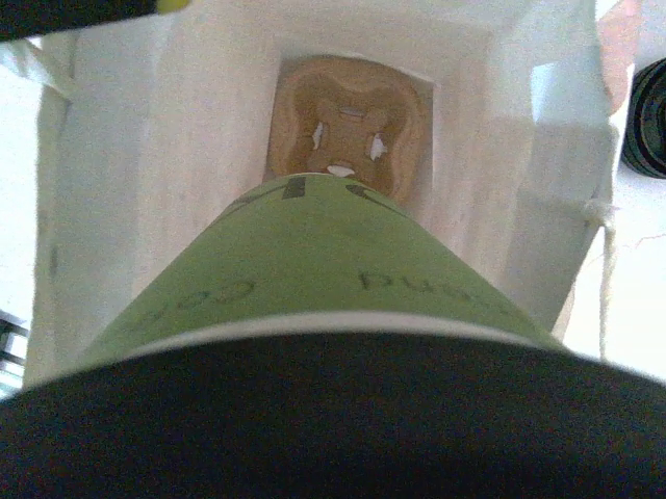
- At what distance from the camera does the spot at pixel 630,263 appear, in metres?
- ~0.350 metres.
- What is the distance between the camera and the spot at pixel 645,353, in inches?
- ~14.4 inches.
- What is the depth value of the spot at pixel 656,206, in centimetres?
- ~34.0 centimetres.
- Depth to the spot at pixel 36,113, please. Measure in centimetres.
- ~33.2 centimetres.
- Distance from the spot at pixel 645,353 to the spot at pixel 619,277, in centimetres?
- ~7.9 centimetres.
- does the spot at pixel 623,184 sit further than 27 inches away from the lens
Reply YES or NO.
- NO.
